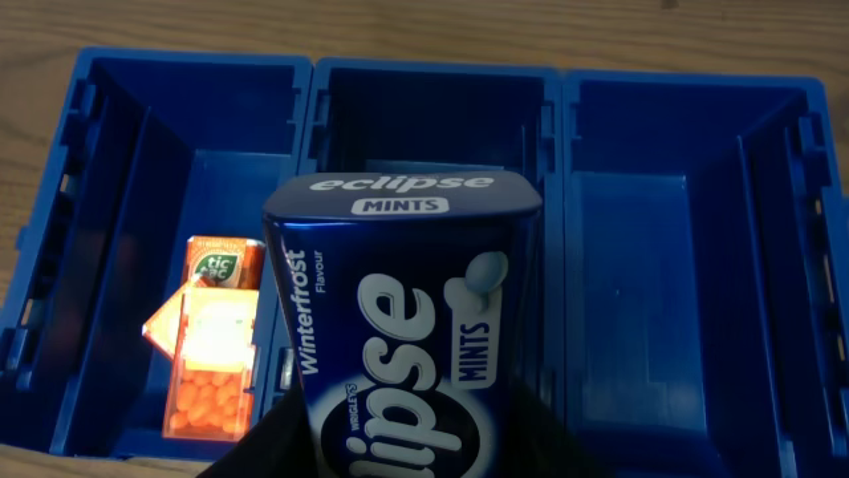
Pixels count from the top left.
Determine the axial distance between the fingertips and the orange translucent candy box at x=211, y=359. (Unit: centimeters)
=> Around 6.4 cm forward.
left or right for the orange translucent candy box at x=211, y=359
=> Easy: left.
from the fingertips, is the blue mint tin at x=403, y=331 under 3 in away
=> yes
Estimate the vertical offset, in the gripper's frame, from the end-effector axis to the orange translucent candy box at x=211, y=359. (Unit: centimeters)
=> You'd move 5.7 cm down.
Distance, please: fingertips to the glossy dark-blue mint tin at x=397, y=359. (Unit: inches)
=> 1.6 in.
